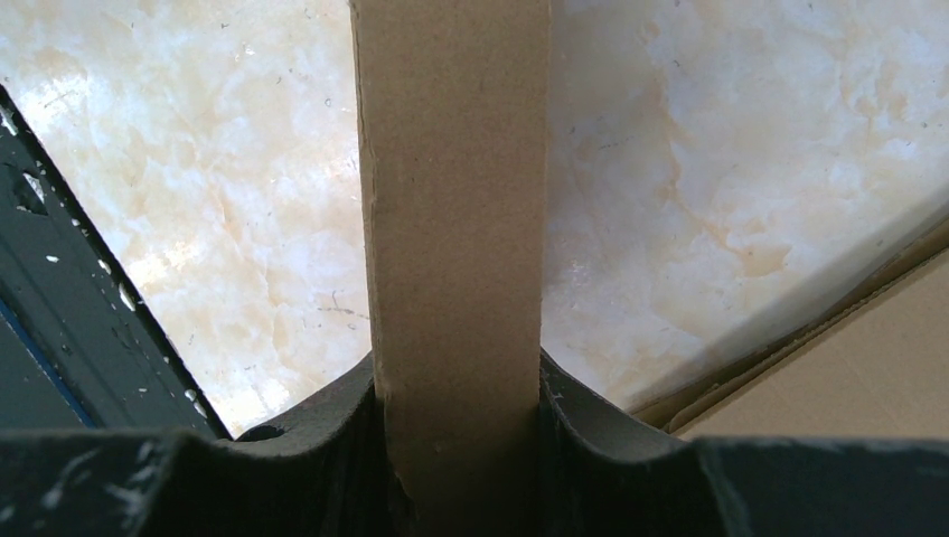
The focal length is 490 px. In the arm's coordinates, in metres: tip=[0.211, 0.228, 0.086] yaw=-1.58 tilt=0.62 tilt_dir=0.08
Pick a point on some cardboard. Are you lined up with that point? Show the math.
Cardboard: at (452, 55)
Going straight down, the gripper lands at: (462, 338)
Error right in the picture ≈ 0.004 m
Error up in the picture ≈ 0.069 m
Picture right, in the arm's axes = (cos(yaw), sin(yaw)) = (cos(-1.58), sin(-1.58)) = (-0.009, -1.000)
Picture up, in the arm's axes = (-sin(yaw), cos(yaw)) = (1.000, -0.009)
Move = error right × picture right + error up × picture up = 0.004 × (-0.009, -1.000) + 0.069 × (1.000, -0.009) = (0.069, -0.005) m
Goal = tip + move = (0.211, 0.228) + (0.069, -0.005) = (0.280, 0.223) m
Distance to move = √(0.069² + (-0.005)²) = 0.069 m
Lined up (within 0.02 m)? 0.069 ≥ 0.02, so no
